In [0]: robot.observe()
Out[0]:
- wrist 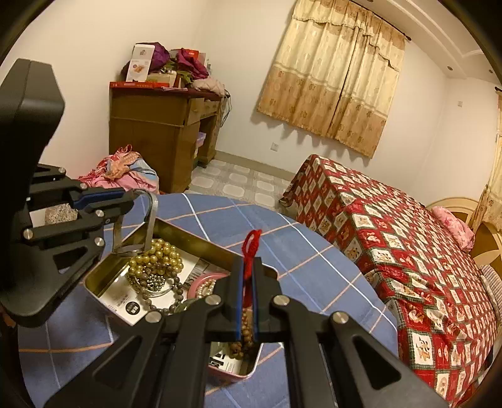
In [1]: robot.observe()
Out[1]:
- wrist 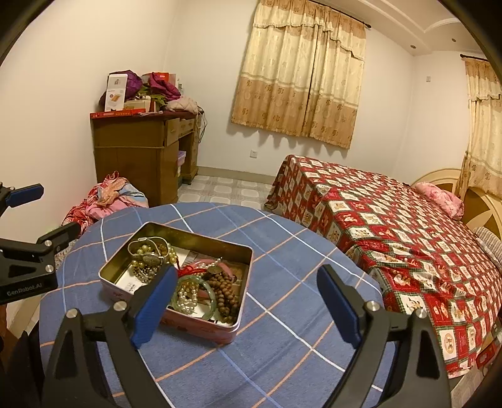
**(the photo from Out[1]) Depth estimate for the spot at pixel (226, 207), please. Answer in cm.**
Roughly 49 cm from the viewpoint.

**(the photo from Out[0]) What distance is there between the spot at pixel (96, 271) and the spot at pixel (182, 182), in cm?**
~128 cm

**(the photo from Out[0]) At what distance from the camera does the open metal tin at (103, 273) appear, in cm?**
Its depth is about 18 cm.

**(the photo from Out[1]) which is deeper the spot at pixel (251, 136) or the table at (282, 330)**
That would be the spot at pixel (251, 136).

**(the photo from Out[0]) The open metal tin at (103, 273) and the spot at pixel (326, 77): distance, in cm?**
I get 234 cm.

